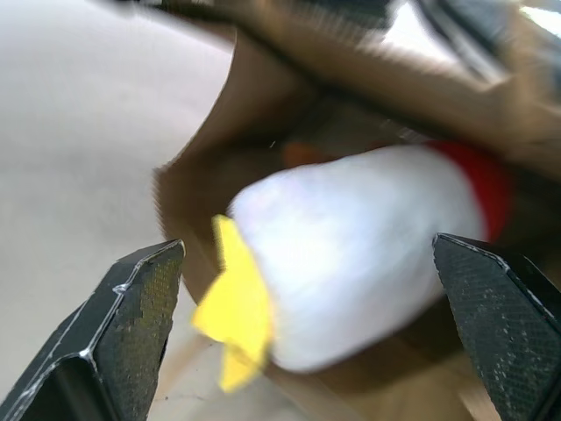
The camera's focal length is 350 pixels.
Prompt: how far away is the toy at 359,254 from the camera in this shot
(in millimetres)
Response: 97

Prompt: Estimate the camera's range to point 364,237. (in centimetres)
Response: 9.8

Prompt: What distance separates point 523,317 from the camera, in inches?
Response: 2.5

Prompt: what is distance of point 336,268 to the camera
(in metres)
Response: 0.095

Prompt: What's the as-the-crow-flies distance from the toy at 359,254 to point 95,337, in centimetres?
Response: 6.7

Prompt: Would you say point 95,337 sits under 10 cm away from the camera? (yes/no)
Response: yes

